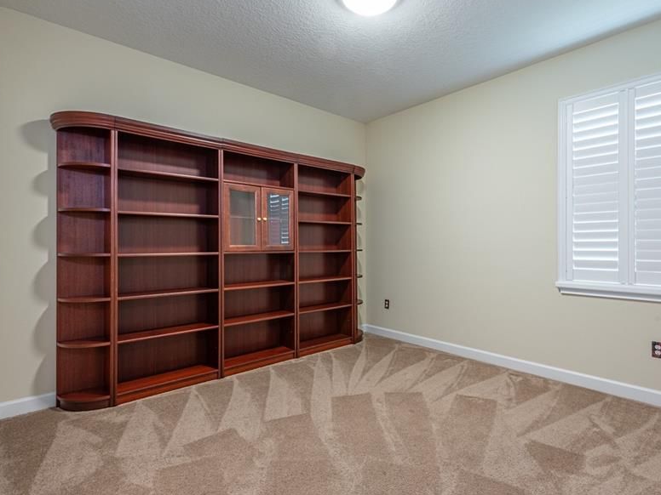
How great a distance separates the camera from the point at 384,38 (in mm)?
2920

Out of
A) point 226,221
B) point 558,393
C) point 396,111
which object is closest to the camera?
point 558,393

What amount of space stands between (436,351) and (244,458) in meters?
2.42

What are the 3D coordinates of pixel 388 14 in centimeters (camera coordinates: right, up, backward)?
(41, 160, -261)

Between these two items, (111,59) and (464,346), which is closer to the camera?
(111,59)

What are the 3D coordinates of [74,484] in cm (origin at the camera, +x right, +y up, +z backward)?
(-121, -114, -200)

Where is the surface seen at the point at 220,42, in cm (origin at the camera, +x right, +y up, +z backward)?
(-84, 160, -310)

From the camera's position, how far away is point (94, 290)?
306 centimetres

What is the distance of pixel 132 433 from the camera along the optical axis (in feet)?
8.13

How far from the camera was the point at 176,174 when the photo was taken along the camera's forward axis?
3.22m

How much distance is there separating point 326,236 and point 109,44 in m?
2.60

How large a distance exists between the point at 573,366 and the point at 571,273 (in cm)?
75

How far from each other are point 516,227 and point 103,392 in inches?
139

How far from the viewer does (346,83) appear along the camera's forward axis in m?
3.77

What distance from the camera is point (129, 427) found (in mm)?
2559

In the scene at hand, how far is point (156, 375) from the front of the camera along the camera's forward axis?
329 centimetres

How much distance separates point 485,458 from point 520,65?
122 inches

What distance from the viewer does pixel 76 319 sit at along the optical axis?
9.83 feet

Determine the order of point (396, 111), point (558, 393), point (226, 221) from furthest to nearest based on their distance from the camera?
point (396, 111) → point (226, 221) → point (558, 393)

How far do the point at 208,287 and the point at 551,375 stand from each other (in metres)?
3.04

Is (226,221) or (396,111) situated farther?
(396,111)

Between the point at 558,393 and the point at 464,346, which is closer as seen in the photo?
the point at 558,393

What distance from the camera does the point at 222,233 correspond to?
340cm
